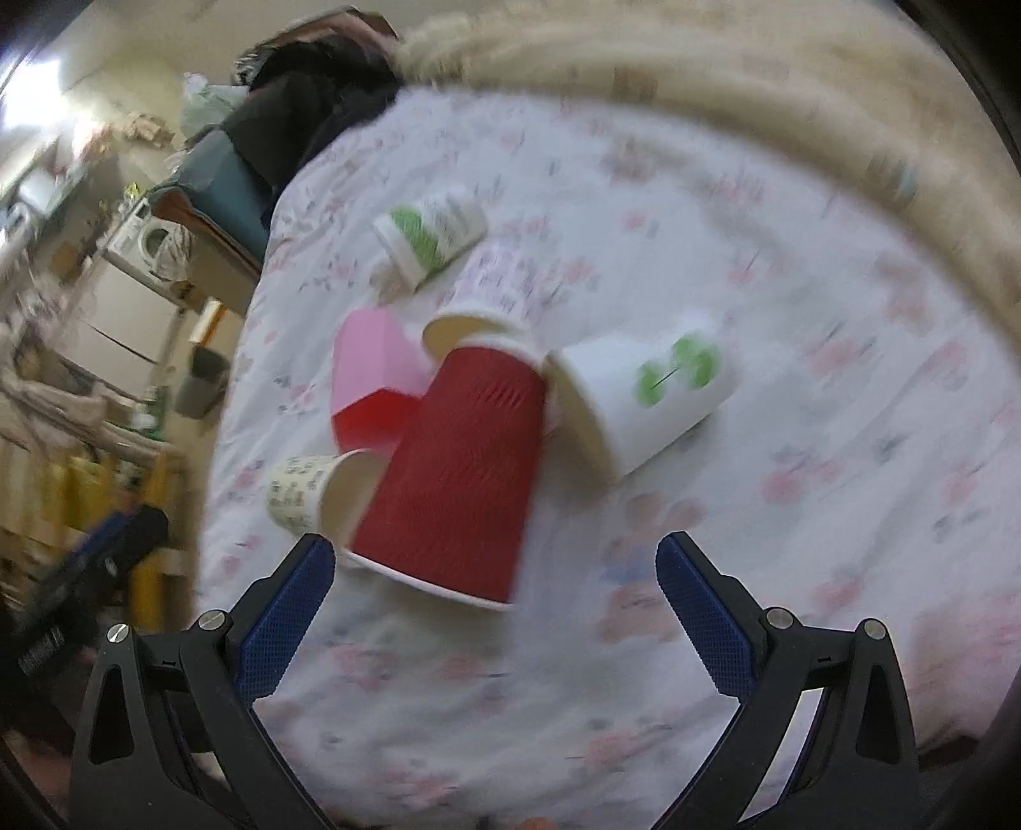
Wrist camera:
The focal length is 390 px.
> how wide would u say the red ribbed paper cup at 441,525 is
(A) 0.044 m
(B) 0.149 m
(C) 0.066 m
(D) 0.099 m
(C)
